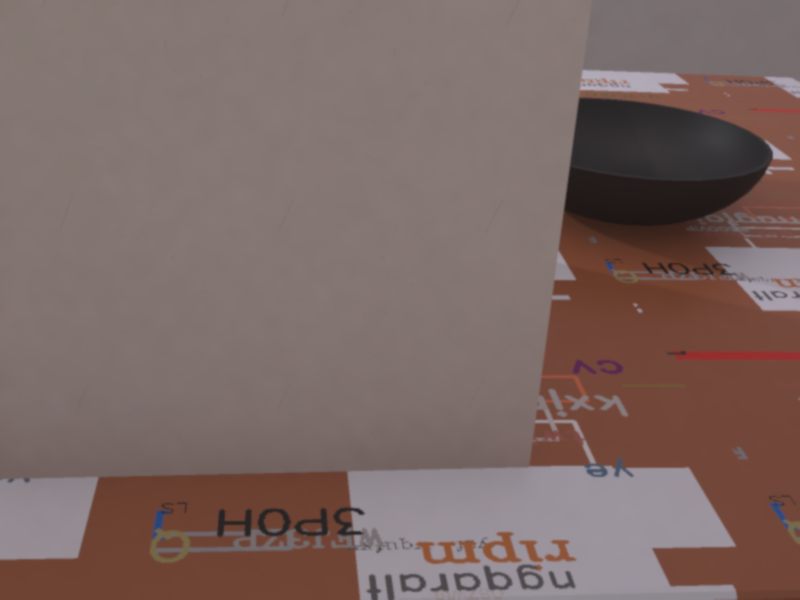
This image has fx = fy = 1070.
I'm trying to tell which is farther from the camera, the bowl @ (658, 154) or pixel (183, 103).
bowl @ (658, 154)
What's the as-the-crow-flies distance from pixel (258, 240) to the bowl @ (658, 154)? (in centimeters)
47.8
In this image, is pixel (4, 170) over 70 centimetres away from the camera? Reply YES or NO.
NO.
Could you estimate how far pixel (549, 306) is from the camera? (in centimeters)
40.8
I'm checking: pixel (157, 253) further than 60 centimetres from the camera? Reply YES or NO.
NO.
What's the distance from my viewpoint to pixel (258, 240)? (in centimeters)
38.1
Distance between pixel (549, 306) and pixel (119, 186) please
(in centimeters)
16.4
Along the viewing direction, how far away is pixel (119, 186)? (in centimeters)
36.6
